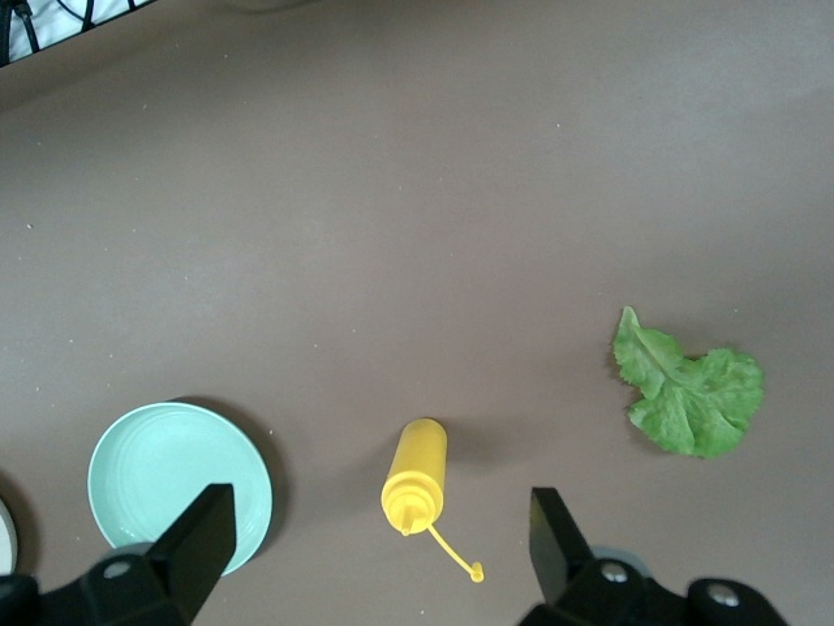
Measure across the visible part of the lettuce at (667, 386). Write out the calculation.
Real span ~ 14.1 cm
Endpoints: (618, 366), (749, 420)
Span in the image = sqrt((749 - 618)**2 + (420 - 366)**2) = 142 px
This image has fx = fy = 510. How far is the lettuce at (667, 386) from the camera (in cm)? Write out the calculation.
Distance = focal length * real span / span in the image = 510 * 14.1 / 142 = 50.6 cm
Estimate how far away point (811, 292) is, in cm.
47.2
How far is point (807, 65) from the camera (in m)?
0.447
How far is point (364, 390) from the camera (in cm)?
51.7
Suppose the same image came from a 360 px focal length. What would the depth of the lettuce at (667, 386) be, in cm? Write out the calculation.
Distance = focal length * real span / span in the image = 360 * 14.1 / 142 = 35.7 cm
